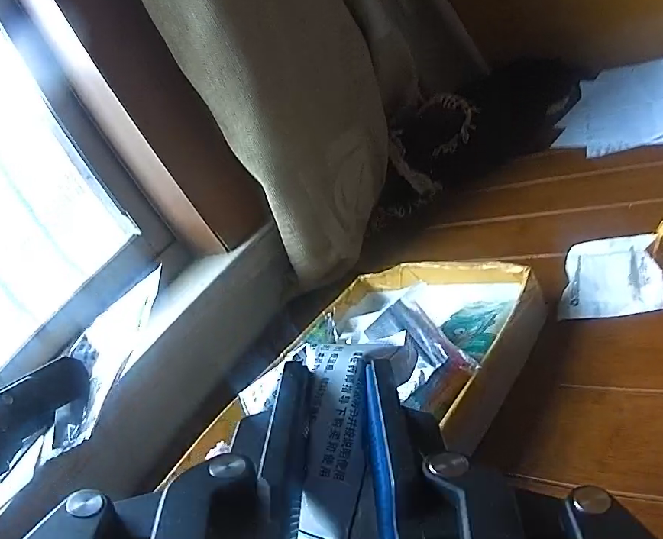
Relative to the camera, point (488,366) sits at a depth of 249 mm.
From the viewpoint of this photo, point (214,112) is 448 mm away.
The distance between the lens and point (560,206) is 402 mm.
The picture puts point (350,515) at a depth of 96 mm.
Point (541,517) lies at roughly 68 mm from the camera.
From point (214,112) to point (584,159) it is 392 mm.
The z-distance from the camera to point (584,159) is 438 mm.
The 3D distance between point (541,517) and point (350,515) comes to 45 mm.
